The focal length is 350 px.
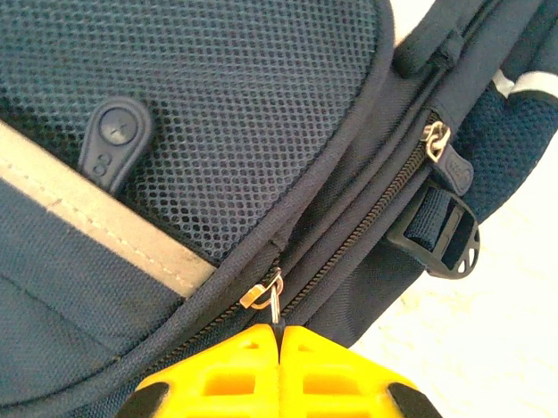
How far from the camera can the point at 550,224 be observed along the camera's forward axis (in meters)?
0.20

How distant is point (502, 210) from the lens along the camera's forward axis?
194mm

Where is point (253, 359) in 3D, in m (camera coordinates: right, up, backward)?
(-0.005, -0.031, -0.073)

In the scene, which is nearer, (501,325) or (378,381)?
(378,381)

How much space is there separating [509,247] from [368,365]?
0.17 meters

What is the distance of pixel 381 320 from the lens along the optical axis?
172 millimetres

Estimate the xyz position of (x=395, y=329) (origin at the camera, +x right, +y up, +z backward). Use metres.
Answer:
(0.058, -0.060, -0.173)

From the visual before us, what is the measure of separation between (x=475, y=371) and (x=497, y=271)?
0.178ft

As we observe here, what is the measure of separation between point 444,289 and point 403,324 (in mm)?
30

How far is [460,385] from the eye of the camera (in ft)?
0.58

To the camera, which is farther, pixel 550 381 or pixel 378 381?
pixel 550 381

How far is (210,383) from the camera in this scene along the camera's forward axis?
0.07 metres

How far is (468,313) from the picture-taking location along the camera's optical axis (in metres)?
0.18

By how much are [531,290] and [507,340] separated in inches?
1.26

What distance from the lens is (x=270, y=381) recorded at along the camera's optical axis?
0.212 ft

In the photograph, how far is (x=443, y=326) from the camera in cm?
17.9
